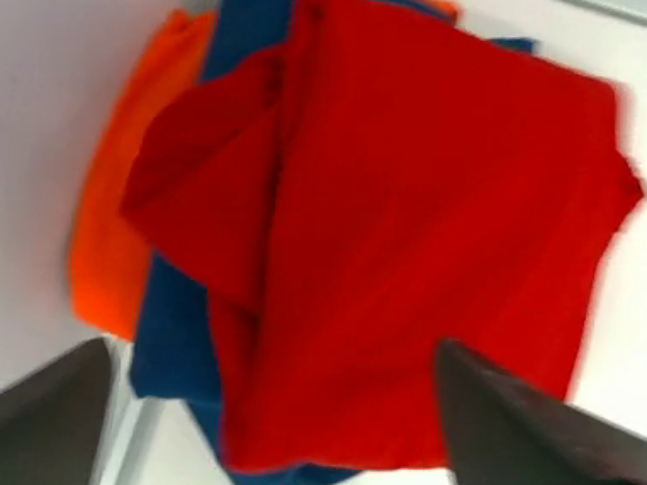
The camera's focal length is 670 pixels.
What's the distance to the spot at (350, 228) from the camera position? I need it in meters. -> 0.259 m
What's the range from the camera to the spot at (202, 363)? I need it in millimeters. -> 293 mm
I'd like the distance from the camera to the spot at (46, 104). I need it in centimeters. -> 27.6 cm
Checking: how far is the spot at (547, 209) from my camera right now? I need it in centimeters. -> 28.8 cm
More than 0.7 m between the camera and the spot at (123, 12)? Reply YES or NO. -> NO
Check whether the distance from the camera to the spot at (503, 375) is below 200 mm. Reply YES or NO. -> YES
